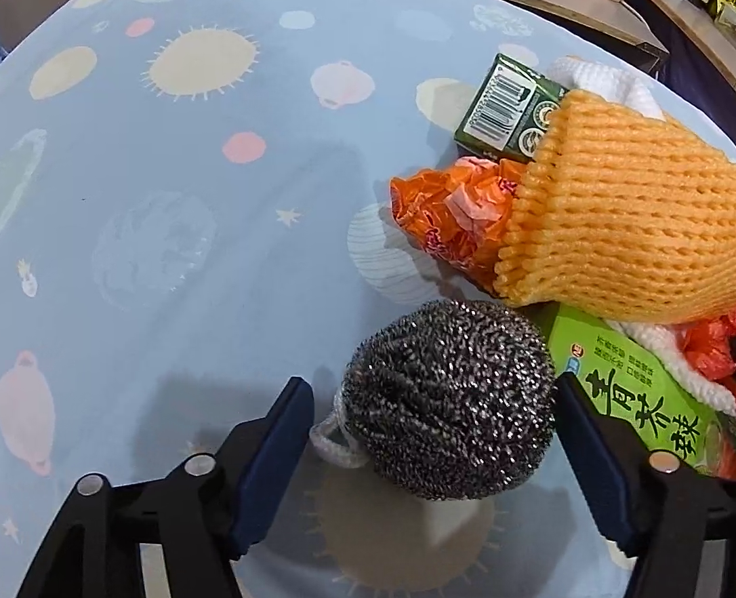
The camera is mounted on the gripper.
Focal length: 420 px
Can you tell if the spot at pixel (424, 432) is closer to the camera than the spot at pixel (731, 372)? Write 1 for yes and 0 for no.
1
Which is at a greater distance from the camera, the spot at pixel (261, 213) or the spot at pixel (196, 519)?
spot at pixel (261, 213)
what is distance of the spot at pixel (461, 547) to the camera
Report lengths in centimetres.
12.1
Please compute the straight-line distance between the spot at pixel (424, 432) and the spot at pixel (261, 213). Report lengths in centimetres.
10.7
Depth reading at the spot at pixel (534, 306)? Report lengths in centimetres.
14.4
